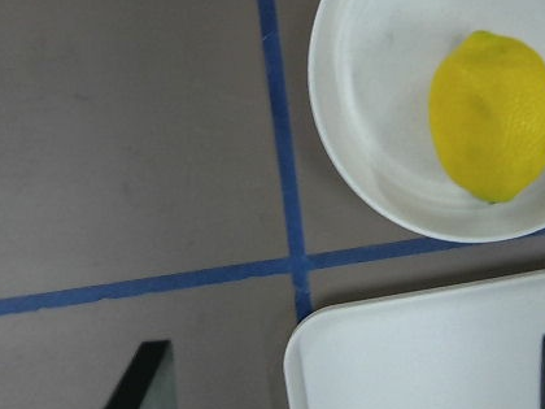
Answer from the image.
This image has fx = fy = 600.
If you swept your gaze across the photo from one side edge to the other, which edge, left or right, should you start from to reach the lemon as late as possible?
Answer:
left
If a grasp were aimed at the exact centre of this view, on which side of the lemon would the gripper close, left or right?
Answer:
left
